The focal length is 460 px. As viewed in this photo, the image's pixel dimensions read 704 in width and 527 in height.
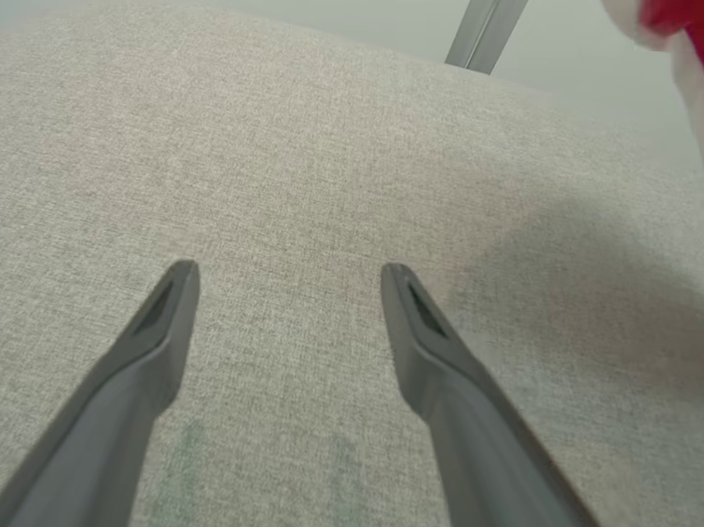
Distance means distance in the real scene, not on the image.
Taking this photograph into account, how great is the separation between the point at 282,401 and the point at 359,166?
138mm

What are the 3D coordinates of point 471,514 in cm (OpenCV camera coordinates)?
(1.6, 3.5, 6.7)

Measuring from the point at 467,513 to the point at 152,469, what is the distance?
0.325 ft

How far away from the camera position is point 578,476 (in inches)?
6.57

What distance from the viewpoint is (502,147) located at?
298 millimetres

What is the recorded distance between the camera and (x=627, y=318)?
0.721 feet

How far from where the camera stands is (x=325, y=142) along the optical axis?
0.827ft

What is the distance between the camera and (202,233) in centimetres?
18.5

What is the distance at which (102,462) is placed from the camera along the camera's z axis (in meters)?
0.061

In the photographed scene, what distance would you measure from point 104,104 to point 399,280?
8.51 inches

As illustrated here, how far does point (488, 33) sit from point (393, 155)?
0.535m

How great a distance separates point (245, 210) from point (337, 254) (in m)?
0.046

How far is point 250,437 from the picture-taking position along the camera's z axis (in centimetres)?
14.2

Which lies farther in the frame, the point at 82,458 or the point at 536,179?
the point at 536,179

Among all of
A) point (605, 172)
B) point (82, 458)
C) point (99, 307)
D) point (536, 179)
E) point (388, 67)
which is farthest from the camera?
point (388, 67)

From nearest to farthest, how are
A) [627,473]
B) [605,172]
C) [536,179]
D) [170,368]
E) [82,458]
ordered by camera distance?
[82,458] → [170,368] → [627,473] → [536,179] → [605,172]

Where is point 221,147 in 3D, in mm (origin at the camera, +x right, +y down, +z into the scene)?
(-67, -60, 227)

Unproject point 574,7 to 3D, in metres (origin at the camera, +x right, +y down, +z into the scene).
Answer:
(0.300, -0.347, 0.654)

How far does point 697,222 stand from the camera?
29.5 centimetres

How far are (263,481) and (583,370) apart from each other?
132 millimetres

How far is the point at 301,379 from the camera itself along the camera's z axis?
0.158 metres

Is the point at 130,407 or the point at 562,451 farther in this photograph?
the point at 562,451

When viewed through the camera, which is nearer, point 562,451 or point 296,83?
point 562,451
